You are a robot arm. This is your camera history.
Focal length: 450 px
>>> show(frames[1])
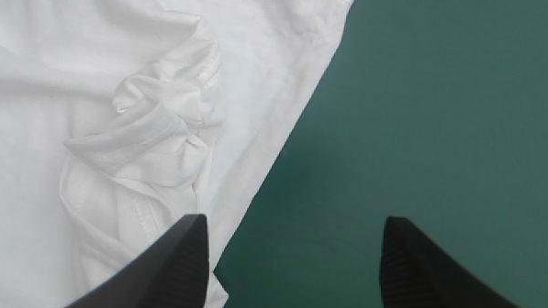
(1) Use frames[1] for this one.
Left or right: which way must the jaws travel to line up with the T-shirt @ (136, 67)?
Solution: left
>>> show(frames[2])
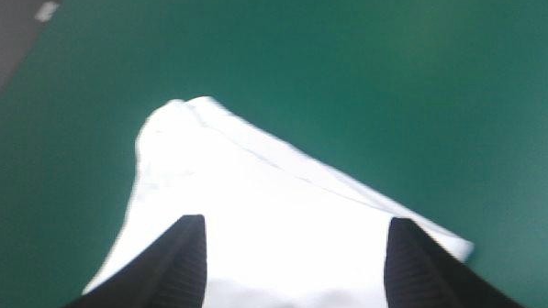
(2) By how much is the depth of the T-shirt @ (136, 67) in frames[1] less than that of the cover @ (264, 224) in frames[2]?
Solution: 89mm
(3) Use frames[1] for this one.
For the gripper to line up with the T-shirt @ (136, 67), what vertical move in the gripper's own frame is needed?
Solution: 19mm up
